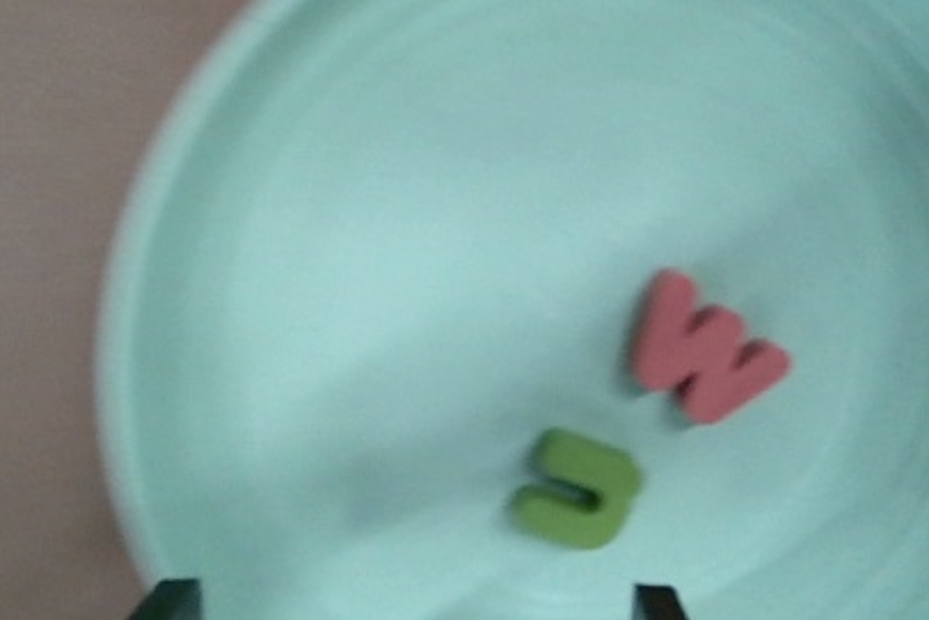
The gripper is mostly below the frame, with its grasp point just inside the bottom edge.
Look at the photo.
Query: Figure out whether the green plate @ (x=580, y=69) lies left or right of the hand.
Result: right
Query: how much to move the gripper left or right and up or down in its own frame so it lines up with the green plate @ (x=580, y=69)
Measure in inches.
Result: right by 1.2 inches / up by 4.0 inches
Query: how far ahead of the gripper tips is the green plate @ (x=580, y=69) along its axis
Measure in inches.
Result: 1.0 inches
